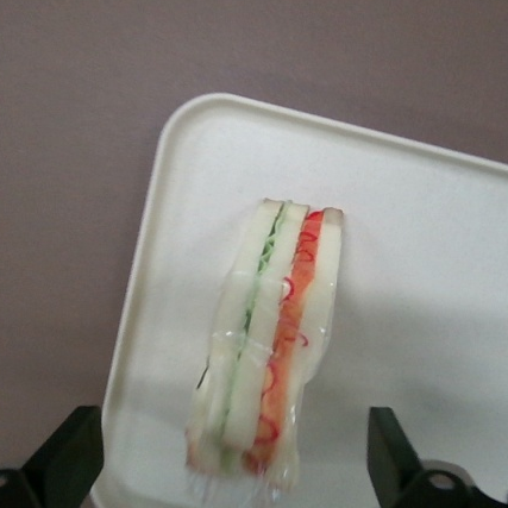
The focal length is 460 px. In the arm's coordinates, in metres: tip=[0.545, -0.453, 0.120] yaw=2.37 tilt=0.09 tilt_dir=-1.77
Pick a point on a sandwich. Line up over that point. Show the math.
Sandwich: at (267, 345)
Where the gripper would land: (244, 394)
Gap right in the image ~ 0.008 m
Gap up in the image ~ 0.016 m
Image right, in the arm's axes = (cos(yaw), sin(yaw)) = (cos(2.37), sin(2.37)) = (-0.717, 0.697)
Image up, in the arm's axes = (-sin(yaw), cos(yaw)) = (-0.697, -0.717)
Move = gap right * image right + gap up * image up = 0.008 * (-0.717, 0.697) + 0.016 * (-0.697, -0.717) = (-0.017, -0.006) m
New position = tip + move = (0.545, -0.453) + (-0.017, -0.006) = (0.528, -0.459) m
Distance to move = sqrt((-0.017)**2 + (-0.006)**2) = 0.018 m
Lined up to begin with (within 0.02 m)? 0.018 < 0.02, so yes
